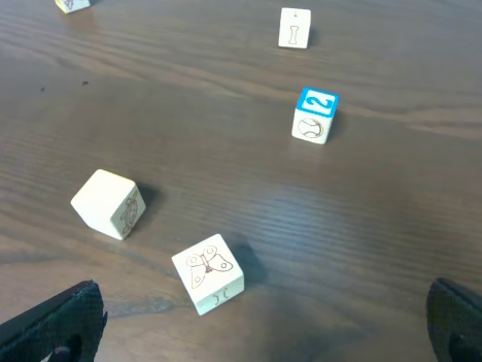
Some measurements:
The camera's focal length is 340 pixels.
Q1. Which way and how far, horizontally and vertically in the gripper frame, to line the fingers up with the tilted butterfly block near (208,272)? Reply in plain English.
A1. Shift 2.8 cm left and 4.8 cm down.

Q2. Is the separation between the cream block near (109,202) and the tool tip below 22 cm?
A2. yes

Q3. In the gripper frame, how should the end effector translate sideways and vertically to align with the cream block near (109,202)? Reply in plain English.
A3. It's 9.1 cm left and 2.3 cm down in the gripper's frame.

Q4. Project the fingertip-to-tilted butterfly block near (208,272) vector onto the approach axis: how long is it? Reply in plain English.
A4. Approximately 7.3 cm.

